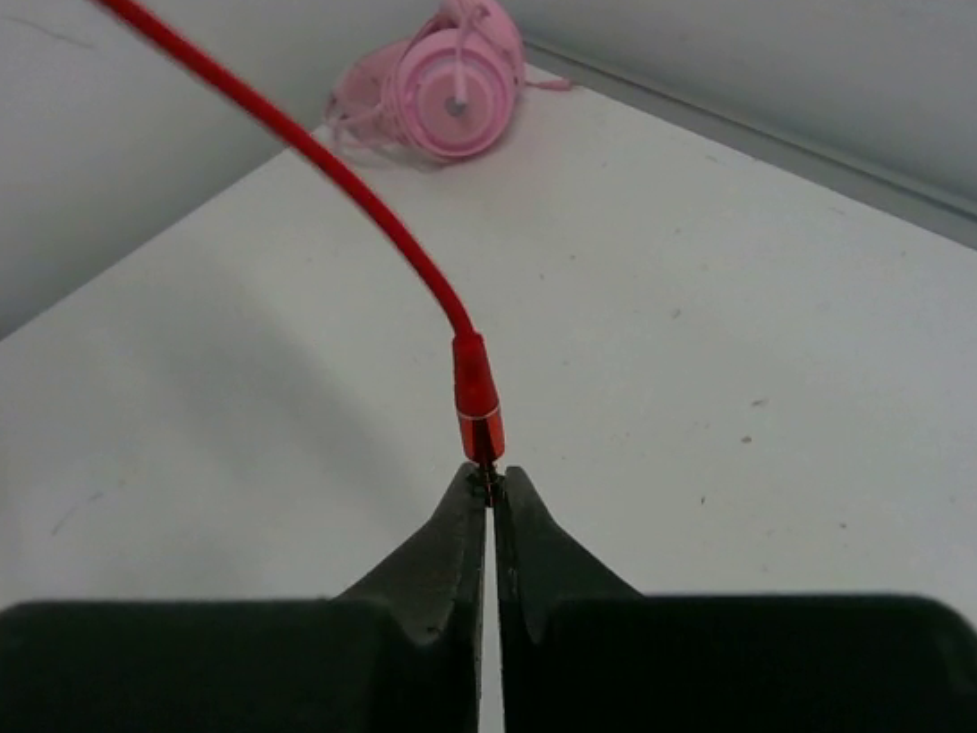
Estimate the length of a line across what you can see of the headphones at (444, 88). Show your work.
True size: about 16.8 cm
Opposite edges: (368, 145), (517, 35)
Size in the image = sqrt((517 - 368)^2 + (145 - 35)^2) = 185 px
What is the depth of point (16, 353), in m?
0.639
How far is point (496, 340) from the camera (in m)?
0.506
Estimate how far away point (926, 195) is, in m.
0.511
